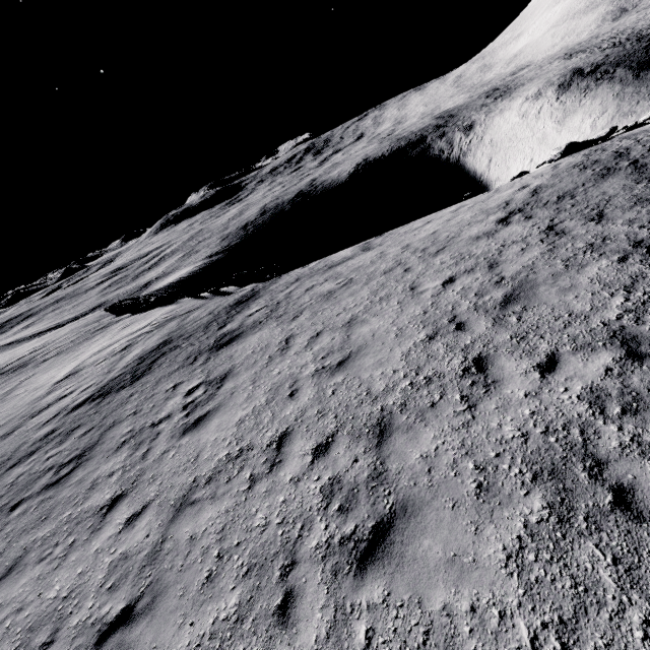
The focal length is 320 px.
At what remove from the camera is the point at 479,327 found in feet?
22.7

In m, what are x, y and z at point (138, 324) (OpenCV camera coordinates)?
(-12.44, -0.03, 21.69)

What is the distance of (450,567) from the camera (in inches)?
146

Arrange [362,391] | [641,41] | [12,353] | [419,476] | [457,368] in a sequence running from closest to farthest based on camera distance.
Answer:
[419,476]
[457,368]
[362,391]
[12,353]
[641,41]

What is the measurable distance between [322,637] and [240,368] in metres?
7.15

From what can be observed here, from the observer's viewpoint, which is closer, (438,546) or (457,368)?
(438,546)

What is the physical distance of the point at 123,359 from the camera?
52.2 feet

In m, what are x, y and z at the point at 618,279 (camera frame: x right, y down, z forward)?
(5.75, -0.89, 6.38)

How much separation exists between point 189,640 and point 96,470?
6.01m

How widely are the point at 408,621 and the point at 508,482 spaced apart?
1982mm

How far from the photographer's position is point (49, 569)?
629 cm

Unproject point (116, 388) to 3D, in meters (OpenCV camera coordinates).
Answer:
(-8.31, 2.53, 12.95)

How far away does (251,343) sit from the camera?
11117 mm

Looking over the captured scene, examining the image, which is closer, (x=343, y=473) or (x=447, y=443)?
(x=447, y=443)

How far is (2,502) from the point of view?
30.1 feet

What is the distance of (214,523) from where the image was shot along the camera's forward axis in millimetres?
5566

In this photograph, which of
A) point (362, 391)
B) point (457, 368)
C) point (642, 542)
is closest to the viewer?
point (642, 542)

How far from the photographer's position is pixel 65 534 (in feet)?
22.7

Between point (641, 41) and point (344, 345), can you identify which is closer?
point (344, 345)

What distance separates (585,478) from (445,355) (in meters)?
3.07

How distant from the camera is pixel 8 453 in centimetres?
1198

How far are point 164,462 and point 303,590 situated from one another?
491 cm

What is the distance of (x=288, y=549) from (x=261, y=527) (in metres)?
0.68
